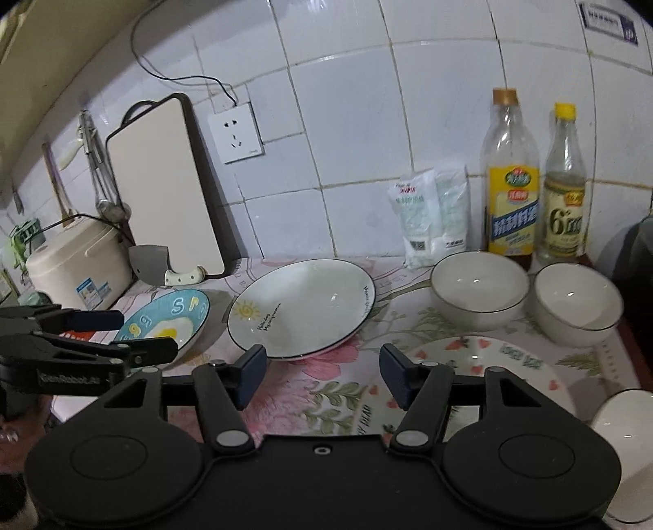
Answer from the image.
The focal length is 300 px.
### farther from camera: the point at (244, 32) or the point at (185, 259)?
The point at (185, 259)

### Which is nearer to the camera, would you say: the point at (185, 339) or the point at (500, 237)?
The point at (500, 237)

### Based on this photo, what's the distance between the point at (185, 339) and the point at (185, 259)? Answer in centimetres.
21.8 cm

### The point at (500, 237) and the point at (475, 344): distance? Answer in centimetres.
17.8 cm

### Need depth of the point at (475, 344) from the camera. Answer in centimetres.
27.5 cm

### What's the distance from my viewpoint to the point at (505, 173)? Answer in centimetres.
31.5 cm

### For this image, determine the depth of the point at (178, 145). Answer in centimetres.
46.4 cm

